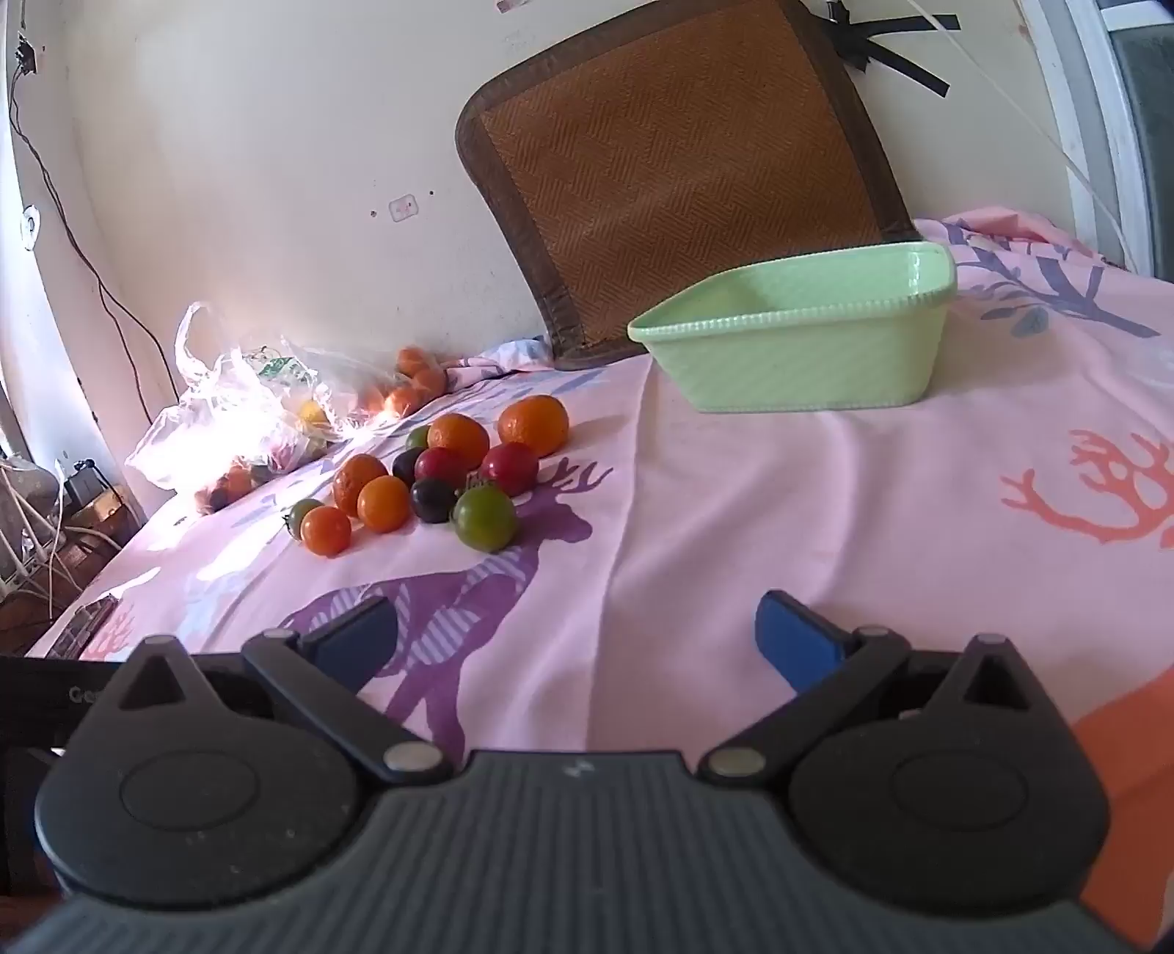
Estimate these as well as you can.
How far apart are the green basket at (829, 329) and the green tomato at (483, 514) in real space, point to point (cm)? 16.5 centimeters.
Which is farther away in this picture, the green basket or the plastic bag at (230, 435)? The plastic bag.
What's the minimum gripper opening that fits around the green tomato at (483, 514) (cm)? 2.7 centimeters.
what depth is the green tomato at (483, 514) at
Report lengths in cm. 22.7 centimeters.
